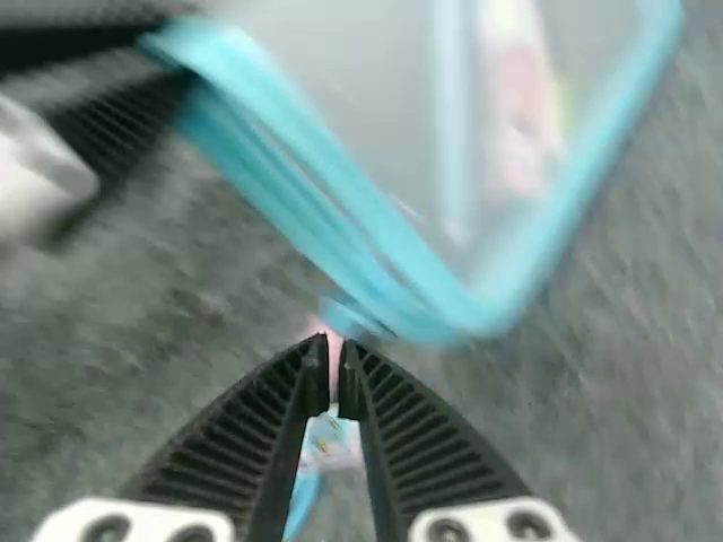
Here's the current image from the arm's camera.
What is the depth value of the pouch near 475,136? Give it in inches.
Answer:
Close to 8.9 in.
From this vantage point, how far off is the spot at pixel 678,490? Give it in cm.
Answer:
It's 22.8 cm away.
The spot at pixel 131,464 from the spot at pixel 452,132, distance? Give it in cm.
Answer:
19.1 cm or so.
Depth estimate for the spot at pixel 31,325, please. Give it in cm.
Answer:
About 20.1 cm.
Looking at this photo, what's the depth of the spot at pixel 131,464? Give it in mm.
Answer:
Somewhere near 203 mm.
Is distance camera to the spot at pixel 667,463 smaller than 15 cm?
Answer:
no
